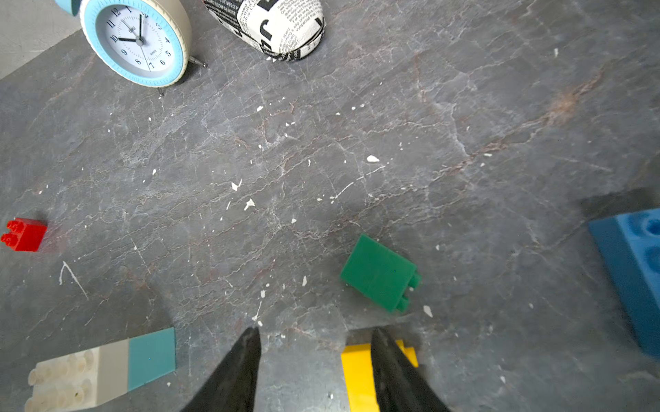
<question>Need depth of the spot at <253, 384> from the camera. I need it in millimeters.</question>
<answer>About 87 millimeters</answer>
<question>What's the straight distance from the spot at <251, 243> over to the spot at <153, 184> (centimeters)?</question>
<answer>About 14.1 centimeters</answer>
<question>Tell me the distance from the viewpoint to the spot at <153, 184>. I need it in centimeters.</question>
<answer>About 25.0 centimeters</answer>
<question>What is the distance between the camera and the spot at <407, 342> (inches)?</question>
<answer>About 5.8 inches</answer>
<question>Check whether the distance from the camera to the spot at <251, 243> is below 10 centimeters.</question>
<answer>No</answer>
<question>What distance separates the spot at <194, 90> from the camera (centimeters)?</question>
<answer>About 26.1 centimeters</answer>
